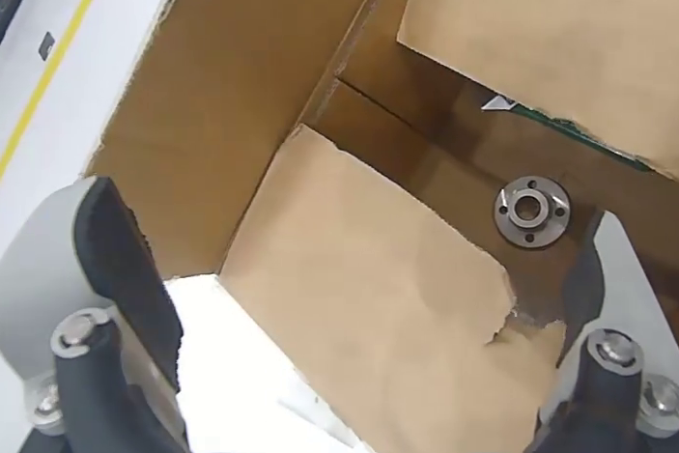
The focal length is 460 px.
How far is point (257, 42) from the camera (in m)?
0.229
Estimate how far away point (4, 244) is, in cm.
205.8
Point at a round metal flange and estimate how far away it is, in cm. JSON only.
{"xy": [530, 207], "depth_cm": 36.2}
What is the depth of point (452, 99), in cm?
40.5
